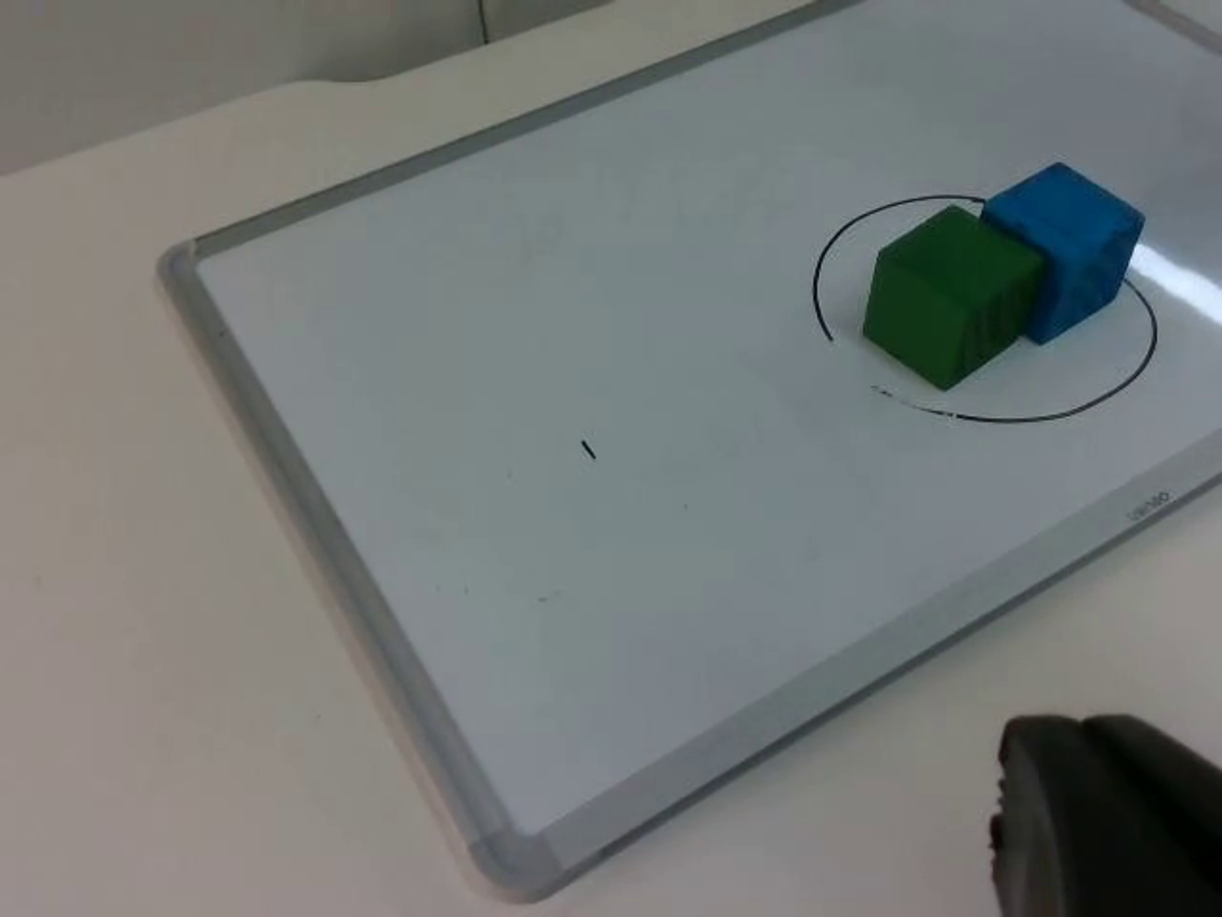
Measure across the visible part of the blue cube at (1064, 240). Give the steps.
Physical size ~ 6.6 cm
Edge pixels: (1031, 178), (1101, 306)
Apparent size = sqrt((1101 - 1031)**2 + (306 - 178)**2) = 146 px
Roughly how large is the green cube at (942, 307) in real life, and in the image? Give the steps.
Physical size ~ 6.8 cm
Edge pixels: (909, 368), (987, 226)
Apparent size = sqrt((987 - 909)**2 + (368 - 226)**2) = 162 px
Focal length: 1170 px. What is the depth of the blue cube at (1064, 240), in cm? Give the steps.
Depth = focal length * physical size / apparent size = 1170 * 6.6 / 146 = 52.9 cm
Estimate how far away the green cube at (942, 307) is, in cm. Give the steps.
Depth = focal length * physical size / apparent size = 1170 * 6.8 / 162 = 49.1 cm
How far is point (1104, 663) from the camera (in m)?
0.431
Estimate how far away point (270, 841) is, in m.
0.401
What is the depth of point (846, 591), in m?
0.452
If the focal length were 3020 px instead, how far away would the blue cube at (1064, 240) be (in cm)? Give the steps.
Depth = focal length * physical size / apparent size = 3020 * 6.6 / 146 = 136.5 cm
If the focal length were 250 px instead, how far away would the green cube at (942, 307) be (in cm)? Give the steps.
Depth = focal length * physical size / apparent size = 250 * 6.8 / 162 = 10.5 cm
